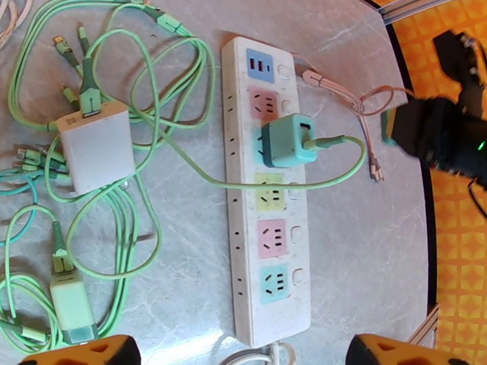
Operator: How would the gripper need to translate, in its own coordinates, for its tips to touch the white adapter near (x=97, y=144) in centimetres? Answer in a sentence.
Robot: That's 9.4 cm to the left, 3.1 cm up and 12.1 cm forward.
Operator: is the teal plug near (x=286, y=135) on the gripper's right side
Robot: yes
Operator: How far do I need to slide sideways to line up with the power strip in centimetres? Tell me briefly.
Robot: Something like 2.6 cm to the right.
Operator: quick one: wrist camera frame, up or down for the fingers to point at the teal plug near (x=286, y=135)
Answer in a sentence.
Robot: It has to go up to point at the teal plug near (x=286, y=135).
